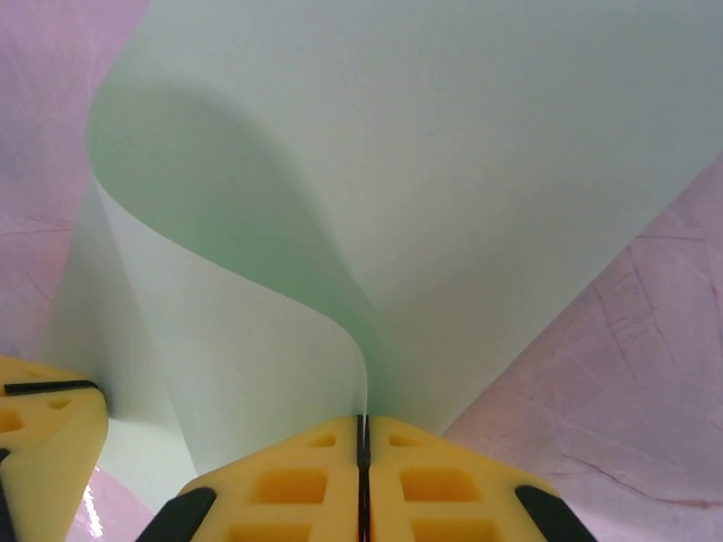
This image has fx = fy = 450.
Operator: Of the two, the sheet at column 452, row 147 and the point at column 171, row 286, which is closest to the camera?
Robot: the sheet at column 452, row 147
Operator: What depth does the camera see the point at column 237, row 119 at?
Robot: 8.9 centimetres
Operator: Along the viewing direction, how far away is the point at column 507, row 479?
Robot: 6.4 centimetres
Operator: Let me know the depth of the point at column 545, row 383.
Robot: 8.4 centimetres
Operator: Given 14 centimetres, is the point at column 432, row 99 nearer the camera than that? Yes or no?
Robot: yes
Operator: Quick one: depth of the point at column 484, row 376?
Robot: 8.7 centimetres
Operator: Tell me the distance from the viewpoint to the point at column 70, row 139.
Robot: 10.4 centimetres
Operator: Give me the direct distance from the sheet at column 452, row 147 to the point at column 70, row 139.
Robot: 8.9 centimetres
